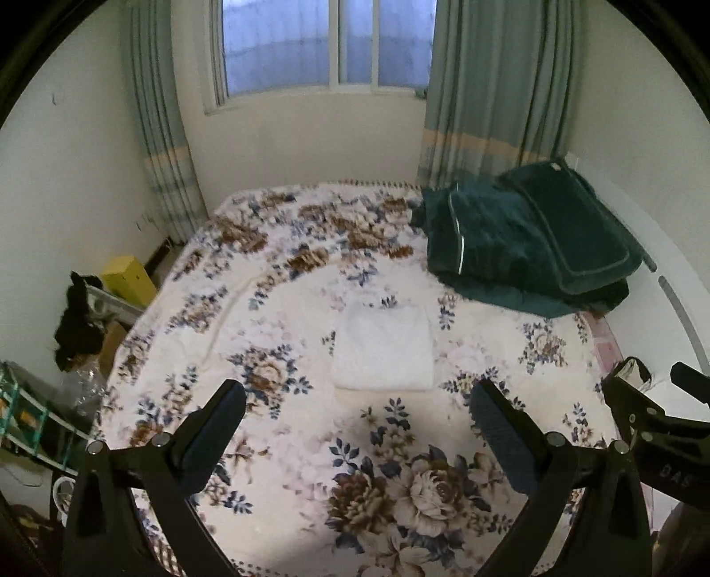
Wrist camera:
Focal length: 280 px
Can you estimate how wide the white garment seen at (383, 349) actually is? Report lengths in millimetres. Return JSON. Answer: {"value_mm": 251}
depth of the yellow box seen at (124, 275)
Report lengths in millimetres. Return JSON. Answer: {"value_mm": 1140}
Which sits in front relative to the camera, the floral blanket seen at (326, 481) or the white garment seen at (383, 349)? Return JSON. Answer: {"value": "floral blanket"}
